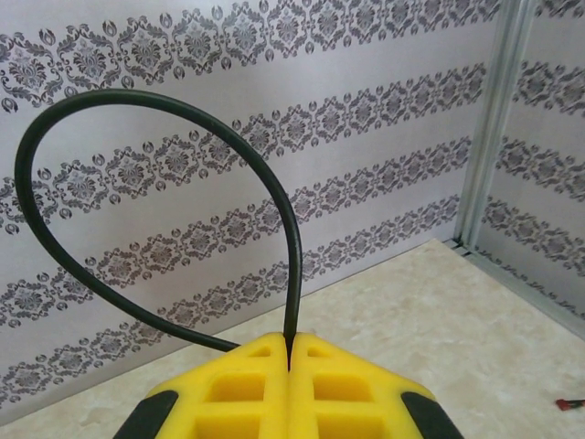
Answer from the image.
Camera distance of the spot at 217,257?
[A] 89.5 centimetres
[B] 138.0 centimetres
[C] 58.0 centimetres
C
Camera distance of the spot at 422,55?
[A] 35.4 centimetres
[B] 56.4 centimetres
B
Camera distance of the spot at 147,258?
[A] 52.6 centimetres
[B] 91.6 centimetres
A
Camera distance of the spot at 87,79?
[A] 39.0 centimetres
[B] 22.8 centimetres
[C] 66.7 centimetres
A
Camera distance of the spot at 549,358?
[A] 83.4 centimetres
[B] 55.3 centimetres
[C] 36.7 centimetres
B
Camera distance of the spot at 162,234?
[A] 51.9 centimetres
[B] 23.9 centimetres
A
